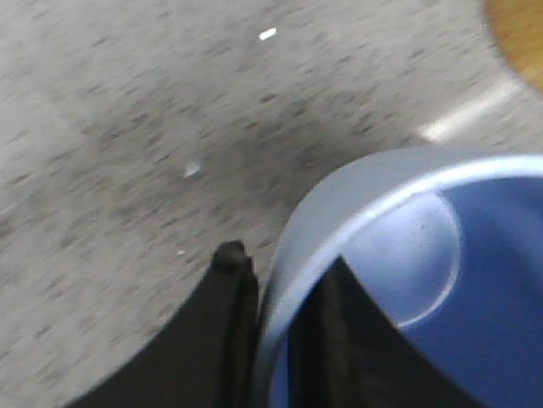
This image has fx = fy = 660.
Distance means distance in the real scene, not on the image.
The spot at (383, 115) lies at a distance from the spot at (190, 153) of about 7.0 cm.
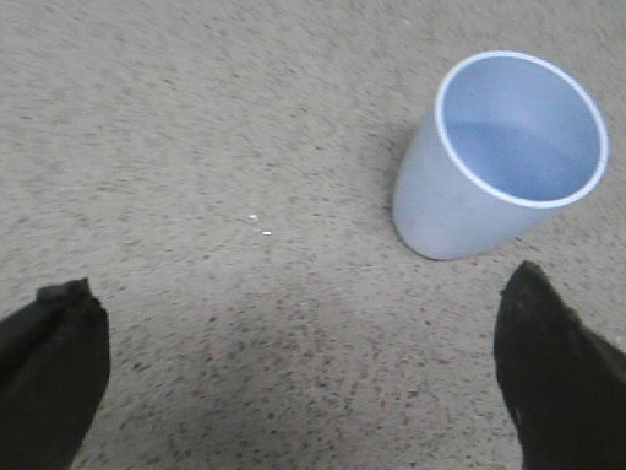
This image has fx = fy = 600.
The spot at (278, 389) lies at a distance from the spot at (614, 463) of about 24.0 cm.
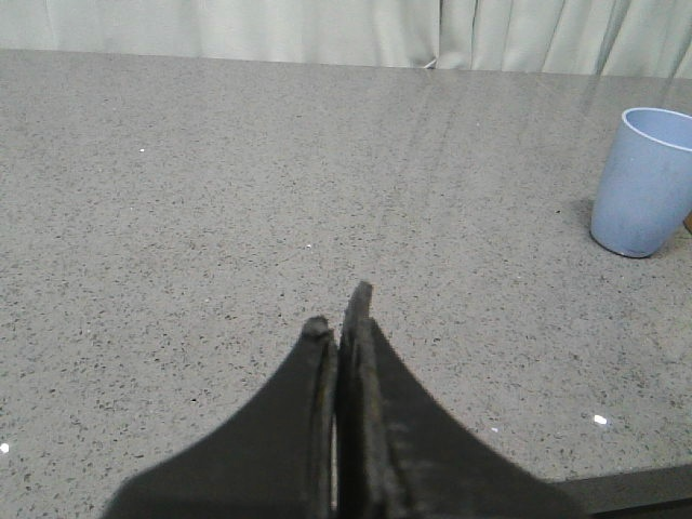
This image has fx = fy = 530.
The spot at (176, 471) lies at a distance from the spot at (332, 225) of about 38.7 cm.
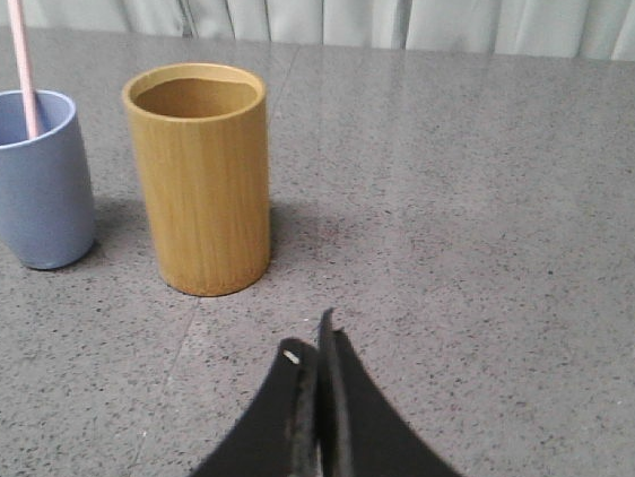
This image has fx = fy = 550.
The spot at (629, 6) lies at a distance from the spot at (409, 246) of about 48.7 cm.
